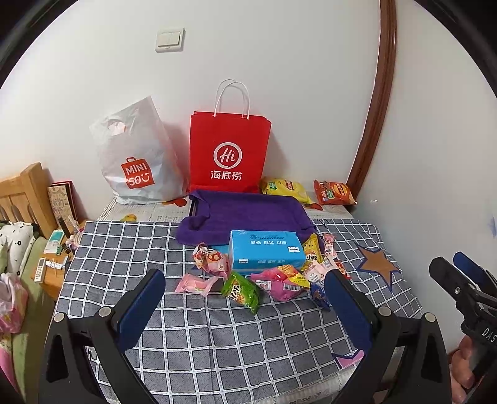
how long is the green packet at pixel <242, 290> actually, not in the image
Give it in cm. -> 7.0 centimeters.
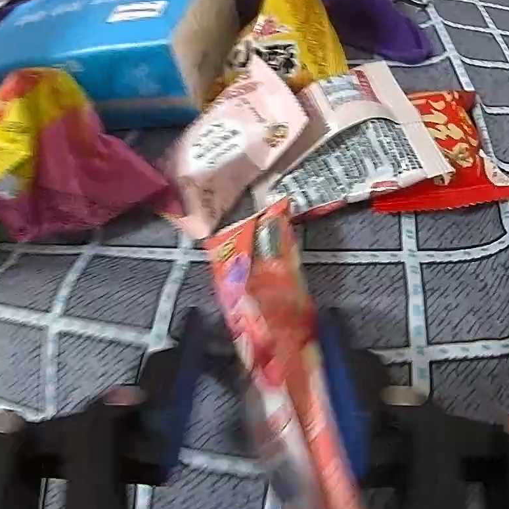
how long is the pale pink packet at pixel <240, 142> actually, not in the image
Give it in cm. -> 5.9 centimeters.
